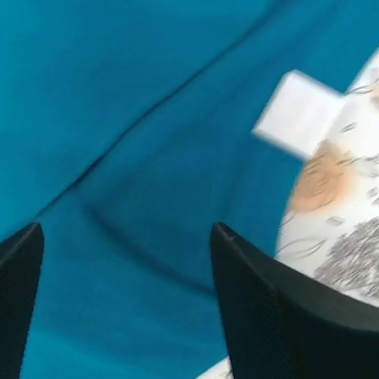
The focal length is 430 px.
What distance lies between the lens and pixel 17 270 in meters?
0.11

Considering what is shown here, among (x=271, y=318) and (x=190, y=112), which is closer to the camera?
(x=271, y=318)

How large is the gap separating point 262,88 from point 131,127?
0.05m

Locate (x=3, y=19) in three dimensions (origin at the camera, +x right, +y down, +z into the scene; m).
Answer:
(-0.068, -0.062, 0.147)

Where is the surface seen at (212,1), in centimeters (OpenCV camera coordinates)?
(0.8, -6.6, 15.0)

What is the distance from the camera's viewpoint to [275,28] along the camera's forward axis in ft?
0.52

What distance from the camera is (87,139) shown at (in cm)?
16.3

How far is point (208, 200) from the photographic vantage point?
17.8cm

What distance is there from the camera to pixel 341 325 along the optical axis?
6.8 centimetres

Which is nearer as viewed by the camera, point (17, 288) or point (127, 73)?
point (17, 288)

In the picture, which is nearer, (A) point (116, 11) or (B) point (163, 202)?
(A) point (116, 11)

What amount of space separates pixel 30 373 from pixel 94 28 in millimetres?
157

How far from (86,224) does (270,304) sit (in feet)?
0.35

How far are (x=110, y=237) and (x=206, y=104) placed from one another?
6.7cm

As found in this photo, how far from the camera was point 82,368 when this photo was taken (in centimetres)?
19.7

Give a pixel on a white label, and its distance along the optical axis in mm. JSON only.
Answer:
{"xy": [302, 114], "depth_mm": 168}

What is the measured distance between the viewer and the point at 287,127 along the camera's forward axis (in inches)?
6.67

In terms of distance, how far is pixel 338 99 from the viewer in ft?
0.55
